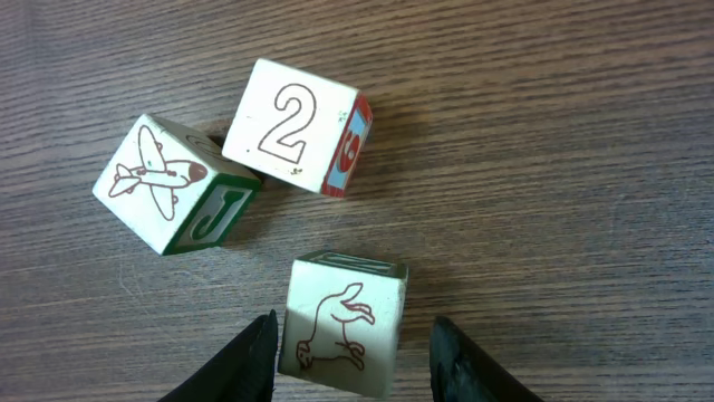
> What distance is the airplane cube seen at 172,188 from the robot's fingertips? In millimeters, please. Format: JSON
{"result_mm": 63}
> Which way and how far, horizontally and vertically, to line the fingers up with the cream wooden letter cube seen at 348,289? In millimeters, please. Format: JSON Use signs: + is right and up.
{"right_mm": -1, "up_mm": 14}
